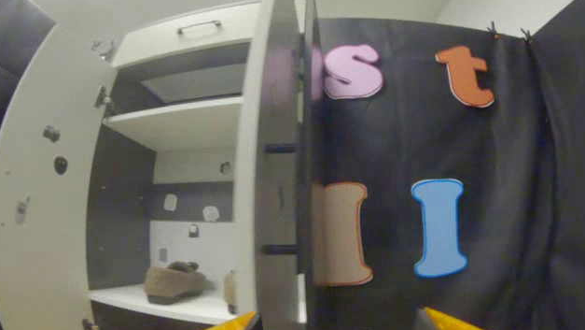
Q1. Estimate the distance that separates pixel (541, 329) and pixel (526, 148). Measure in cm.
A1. 69.8

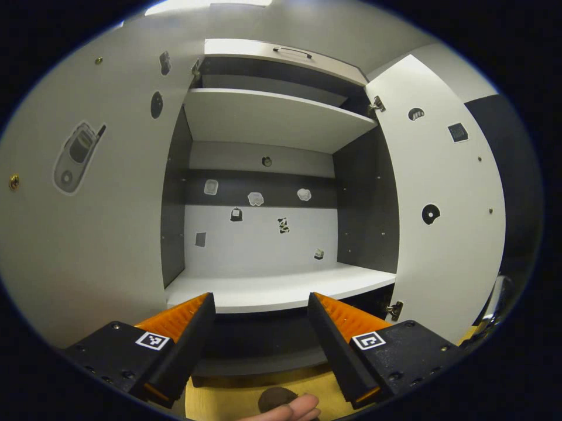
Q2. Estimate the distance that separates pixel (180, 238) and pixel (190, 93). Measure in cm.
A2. 38.5

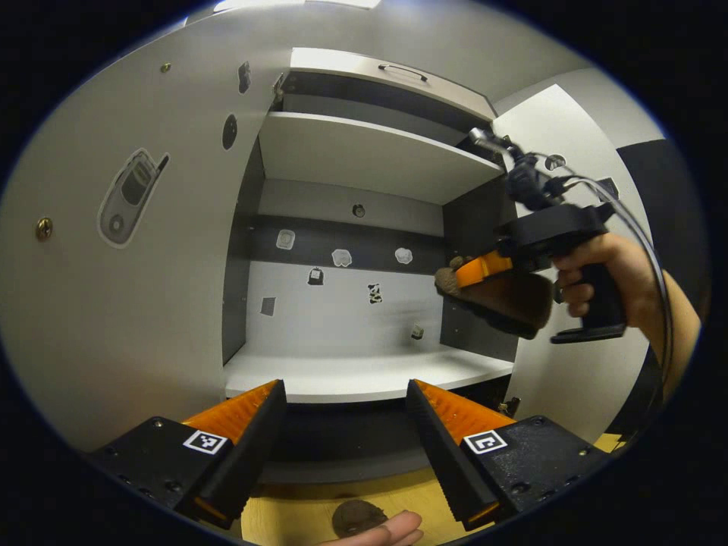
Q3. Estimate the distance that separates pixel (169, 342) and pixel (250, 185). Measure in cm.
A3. 34.9

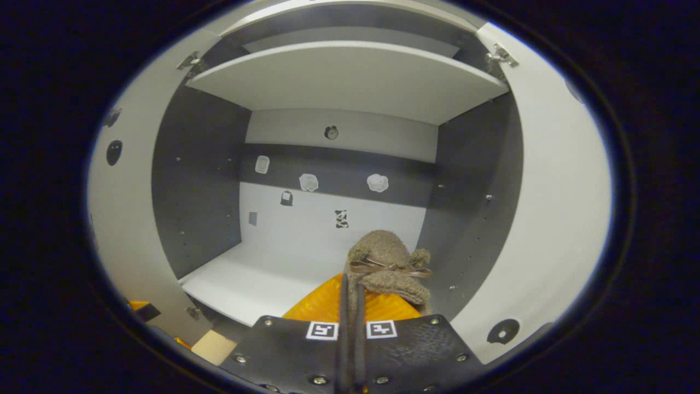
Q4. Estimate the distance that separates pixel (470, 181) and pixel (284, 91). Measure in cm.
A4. 38.2

